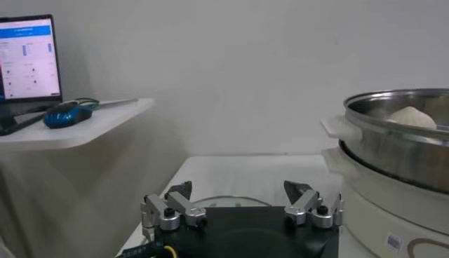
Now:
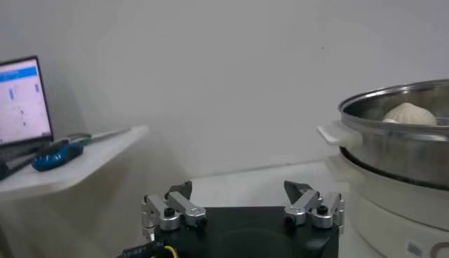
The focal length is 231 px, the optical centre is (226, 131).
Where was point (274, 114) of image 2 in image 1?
[280, 103]
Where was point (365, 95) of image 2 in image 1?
[372, 95]
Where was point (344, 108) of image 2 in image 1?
[350, 104]
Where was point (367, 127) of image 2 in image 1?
[369, 124]
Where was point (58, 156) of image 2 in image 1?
[68, 116]
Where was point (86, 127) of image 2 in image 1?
[94, 94]
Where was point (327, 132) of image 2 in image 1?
[330, 125]
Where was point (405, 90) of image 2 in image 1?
[411, 95]
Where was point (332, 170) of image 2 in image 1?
[329, 161]
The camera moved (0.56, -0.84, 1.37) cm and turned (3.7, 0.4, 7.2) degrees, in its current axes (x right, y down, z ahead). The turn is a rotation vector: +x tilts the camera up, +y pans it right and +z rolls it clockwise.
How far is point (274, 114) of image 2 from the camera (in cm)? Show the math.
In image 1: (280, 103)
Lens distortion: small
With the camera's turn undone = (280, 103) rotated by (-3.7, -0.4, -7.2) degrees = (275, 112)
Parallax in y = 112 - 114 = -2 px, too small to triangulate
Estimated depth ~ 67.5 cm
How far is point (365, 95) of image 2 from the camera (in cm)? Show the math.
In image 1: (372, 95)
Lens distortion: small
With the camera's turn undone = (372, 95) rotated by (-3.7, -0.4, -7.2) degrees = (364, 93)
Parallax in y = 93 - 95 = -2 px, too small to triangulate
Estimated depth ~ 44.3 cm
